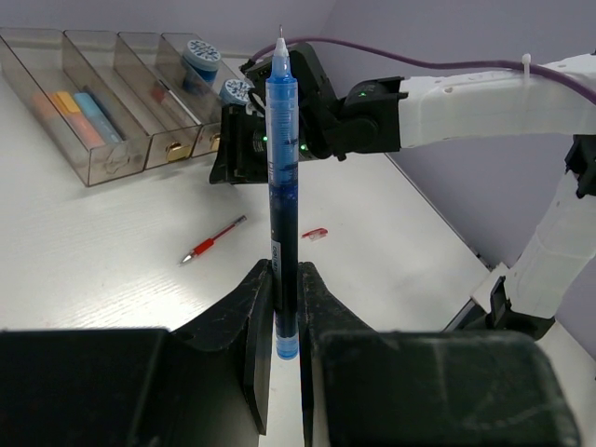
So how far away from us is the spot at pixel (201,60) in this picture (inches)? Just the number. 23.7
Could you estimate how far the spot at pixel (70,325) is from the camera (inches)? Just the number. 13.8
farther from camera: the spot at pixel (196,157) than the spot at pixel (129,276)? Yep
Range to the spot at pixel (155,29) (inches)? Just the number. 26.5
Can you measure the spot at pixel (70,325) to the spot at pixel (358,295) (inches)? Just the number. 14.6
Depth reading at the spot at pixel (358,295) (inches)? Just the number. 21.8
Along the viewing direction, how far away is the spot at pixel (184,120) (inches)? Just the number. 22.3
